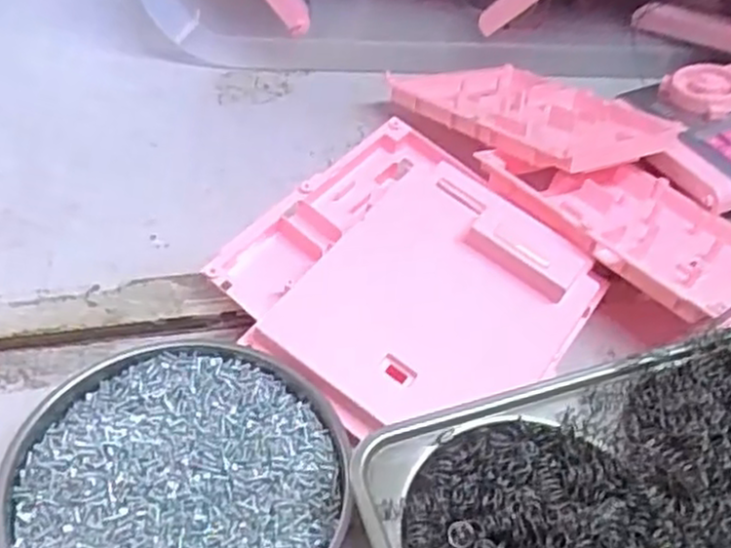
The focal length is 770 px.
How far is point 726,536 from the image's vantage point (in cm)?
26.7

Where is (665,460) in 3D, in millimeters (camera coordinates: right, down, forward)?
(113, 70, 289)

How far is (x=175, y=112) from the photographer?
20.11 inches

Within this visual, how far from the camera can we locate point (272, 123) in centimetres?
52.3

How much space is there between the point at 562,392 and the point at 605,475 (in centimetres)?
4.2

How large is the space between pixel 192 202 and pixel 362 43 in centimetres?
20.5

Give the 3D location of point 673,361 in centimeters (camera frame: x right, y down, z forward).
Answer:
(13.3, 3.7, 33.0)

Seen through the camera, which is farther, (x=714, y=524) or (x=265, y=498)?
(x=265, y=498)

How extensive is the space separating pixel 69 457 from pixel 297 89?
33.6cm

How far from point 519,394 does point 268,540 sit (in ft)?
0.387

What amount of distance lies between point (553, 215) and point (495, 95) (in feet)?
0.546

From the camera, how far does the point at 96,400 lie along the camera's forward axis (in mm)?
338

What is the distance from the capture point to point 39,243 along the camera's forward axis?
40.9 centimetres

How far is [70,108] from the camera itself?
498 mm

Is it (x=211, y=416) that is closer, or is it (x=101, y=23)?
(x=211, y=416)

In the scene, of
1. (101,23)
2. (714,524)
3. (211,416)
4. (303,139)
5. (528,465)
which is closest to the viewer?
(714,524)

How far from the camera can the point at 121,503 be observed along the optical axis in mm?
302

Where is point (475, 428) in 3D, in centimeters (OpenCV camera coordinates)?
(4.4, 6.3, 31.1)

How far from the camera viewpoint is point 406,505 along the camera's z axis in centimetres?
28.4

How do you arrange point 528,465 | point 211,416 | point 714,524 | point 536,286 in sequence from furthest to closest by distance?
point 536,286 > point 211,416 > point 528,465 > point 714,524

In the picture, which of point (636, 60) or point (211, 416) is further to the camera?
point (636, 60)

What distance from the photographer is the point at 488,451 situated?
301 mm

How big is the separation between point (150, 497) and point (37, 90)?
12.94 inches
